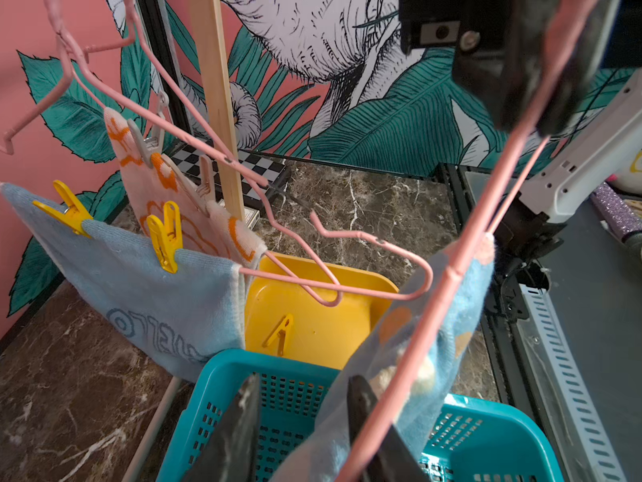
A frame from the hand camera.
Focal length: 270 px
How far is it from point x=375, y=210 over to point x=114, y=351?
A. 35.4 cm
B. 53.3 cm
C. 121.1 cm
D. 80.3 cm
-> B.
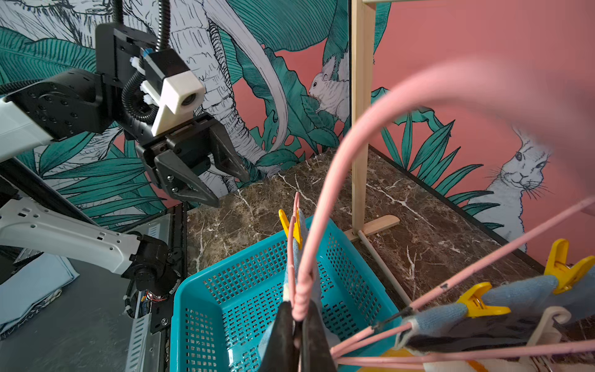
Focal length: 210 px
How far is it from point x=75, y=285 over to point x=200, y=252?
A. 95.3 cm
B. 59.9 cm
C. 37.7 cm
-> C.
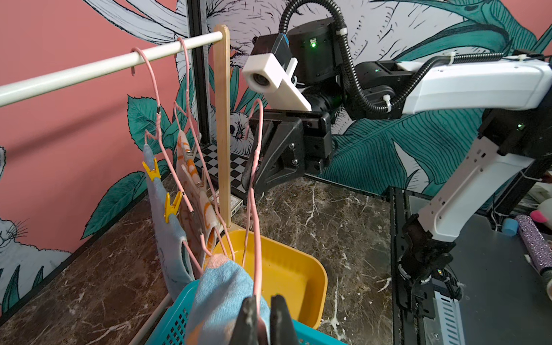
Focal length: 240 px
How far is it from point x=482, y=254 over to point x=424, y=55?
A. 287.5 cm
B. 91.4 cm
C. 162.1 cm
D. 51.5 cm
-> D.
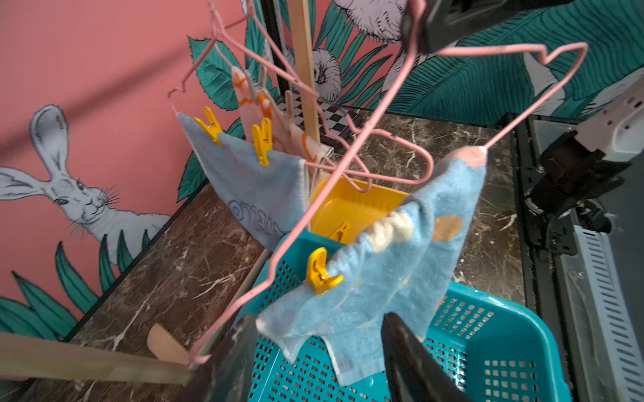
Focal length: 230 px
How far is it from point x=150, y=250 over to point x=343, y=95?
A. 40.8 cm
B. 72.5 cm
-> B.
